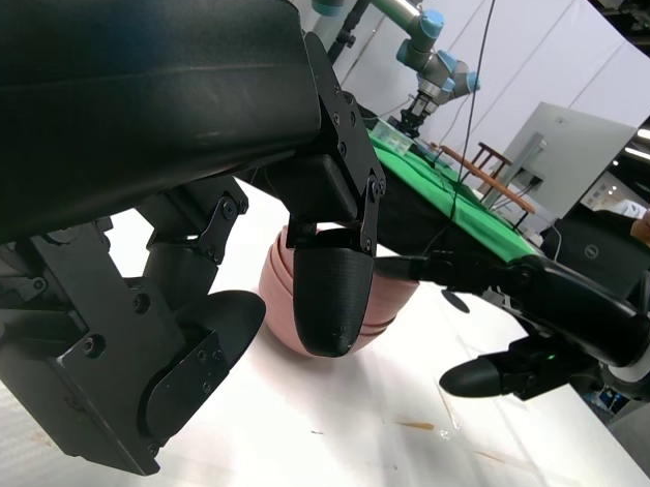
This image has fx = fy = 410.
Q: How far away does pixel (540, 26) sit from the point where this was shot? I need it in millimetres. Just the number.
A: 2063
Q: Estimate how far from the lens pixel (390, 399) is. I need it in millimetres. Just the number.
A: 357
Q: Range to pixel (529, 105)? I need it in millimetres. Just the number.
A: 2230
Q: Where along the depth axis is pixel (578, 357), counting from the camera? I need it in millimetres. Just the number.
A: 268
Q: What depth would a depth sensor at the camera report for pixel (461, 314)? I need it in millimetres. Just the number.
A: 654
Q: Measured from the camera, is pixel (350, 55) farther than pixel (392, 146)? (yes/no)
A: yes
Q: I'm wondering how far pixel (392, 146) is from pixel (350, 55). I need it in millimetres. Just the number.
A: 1008
